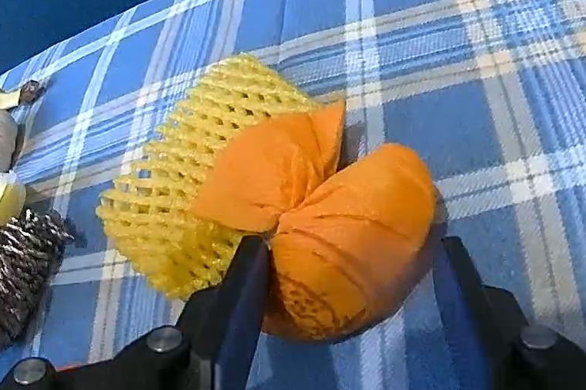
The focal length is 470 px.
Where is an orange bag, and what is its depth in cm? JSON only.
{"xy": [347, 231], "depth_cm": 11.3}
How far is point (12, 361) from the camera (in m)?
0.15
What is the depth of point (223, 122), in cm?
16.0
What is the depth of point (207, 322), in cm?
8.4
